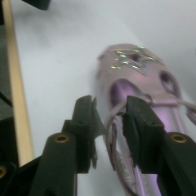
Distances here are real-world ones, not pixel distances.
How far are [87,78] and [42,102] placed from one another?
5.9 cm

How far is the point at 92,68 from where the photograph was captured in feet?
0.72

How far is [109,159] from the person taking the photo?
0.15 metres

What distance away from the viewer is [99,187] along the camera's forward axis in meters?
0.14

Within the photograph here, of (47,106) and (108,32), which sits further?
(108,32)

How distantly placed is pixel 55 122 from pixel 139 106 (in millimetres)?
109

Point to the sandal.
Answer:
(135, 78)

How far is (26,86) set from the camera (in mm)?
209

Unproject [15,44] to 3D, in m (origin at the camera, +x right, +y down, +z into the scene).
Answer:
(-0.124, -0.081, 0.262)

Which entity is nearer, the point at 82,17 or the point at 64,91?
the point at 64,91

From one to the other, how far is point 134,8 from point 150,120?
0.27 metres

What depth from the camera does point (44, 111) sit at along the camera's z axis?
187 millimetres

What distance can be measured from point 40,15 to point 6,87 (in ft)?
2.99

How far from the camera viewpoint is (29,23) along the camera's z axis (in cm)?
28.7

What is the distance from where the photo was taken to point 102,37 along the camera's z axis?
0.837ft

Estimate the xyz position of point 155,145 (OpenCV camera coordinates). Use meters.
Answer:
(0.025, 0.021, 0.077)

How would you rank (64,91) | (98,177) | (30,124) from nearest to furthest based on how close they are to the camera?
(98,177), (30,124), (64,91)

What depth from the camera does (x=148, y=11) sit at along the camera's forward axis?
29.0 cm
